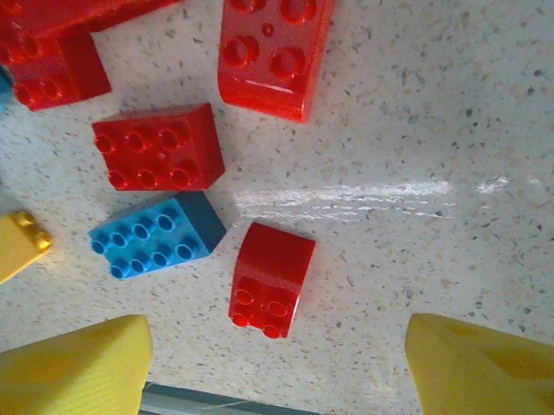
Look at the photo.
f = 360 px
Query: If one arm comes in from the left edge of the photo and another from the right, which arm is farther from the light blue brick at [157, 237], right or left?
Options: left | right
Result: right
Query: If you widened the canvas to add room next to the larger red brick at [157, 146] on the side away from the little yellow brick at [12, 243], which edge would you extend, right or left?
Options: left | right
Result: right
Query: Scanning the image from left to right, is the light blue brick at [157, 237] passed before the small red brick at [272, 278]?
Options: yes | no
Result: yes
Query: Would it be a mistake to describe the little yellow brick at [12, 243] as being to the right of the larger red brick at [157, 146] in this photo?
Options: no | yes
Result: yes
Query: Consider two claims. First: the sloped red brick at [274, 40] is farther from the lens than the light blue brick at [157, 237]. Second: the light blue brick at [157, 237] is farther from the lens than the sloped red brick at [274, 40]. Which one is wrong, the second claim or the first claim?
Options: the second claim | the first claim
Result: the first claim
